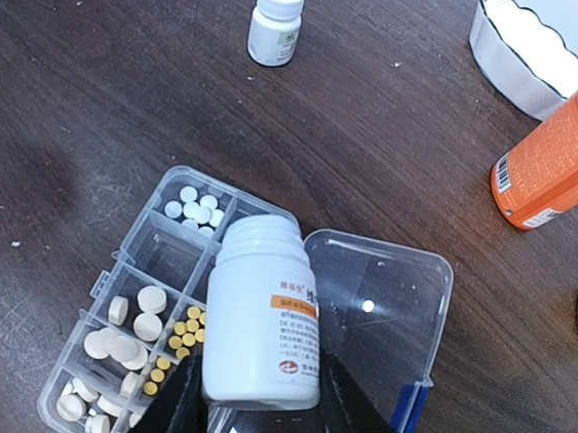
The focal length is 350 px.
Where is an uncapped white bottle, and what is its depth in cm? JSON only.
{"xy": [262, 320], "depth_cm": 8.0}
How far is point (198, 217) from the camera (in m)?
0.158
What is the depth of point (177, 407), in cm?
6.4
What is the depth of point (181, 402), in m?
0.067
